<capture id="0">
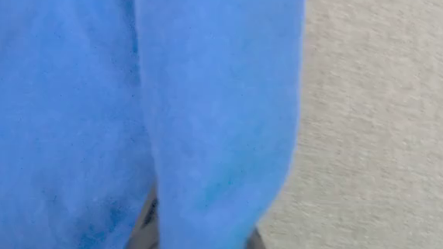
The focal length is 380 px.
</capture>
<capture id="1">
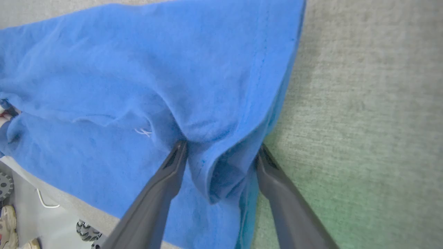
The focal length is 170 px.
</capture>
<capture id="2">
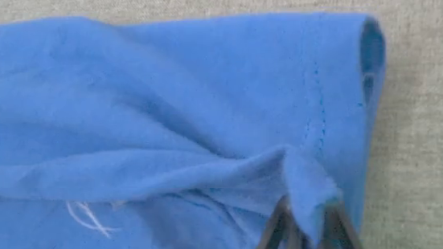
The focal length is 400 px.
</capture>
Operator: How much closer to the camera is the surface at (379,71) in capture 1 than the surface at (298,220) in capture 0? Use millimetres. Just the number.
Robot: 107
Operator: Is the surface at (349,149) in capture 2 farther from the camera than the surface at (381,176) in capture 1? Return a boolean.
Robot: True
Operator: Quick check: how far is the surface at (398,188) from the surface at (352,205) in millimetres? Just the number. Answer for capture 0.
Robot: 28
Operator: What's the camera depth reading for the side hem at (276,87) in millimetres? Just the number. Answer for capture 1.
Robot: 77
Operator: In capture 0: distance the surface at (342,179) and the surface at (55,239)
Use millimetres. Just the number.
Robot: 130
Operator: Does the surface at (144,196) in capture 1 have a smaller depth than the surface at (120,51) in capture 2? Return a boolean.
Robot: True
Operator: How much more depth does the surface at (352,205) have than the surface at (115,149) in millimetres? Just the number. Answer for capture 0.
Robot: 43
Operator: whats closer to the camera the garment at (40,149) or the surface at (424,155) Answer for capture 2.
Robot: surface at (424,155)
